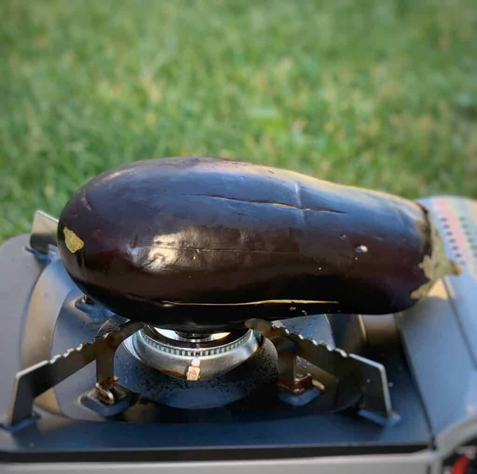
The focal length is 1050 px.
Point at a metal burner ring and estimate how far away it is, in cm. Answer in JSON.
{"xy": [193, 352], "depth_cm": 61.1}
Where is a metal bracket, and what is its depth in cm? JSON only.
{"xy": [332, 364], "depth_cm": 58.3}
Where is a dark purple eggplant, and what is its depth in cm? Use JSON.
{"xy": [243, 246], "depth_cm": 56.6}
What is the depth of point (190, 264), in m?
0.562
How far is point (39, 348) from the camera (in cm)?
61.2
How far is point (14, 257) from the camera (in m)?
0.695
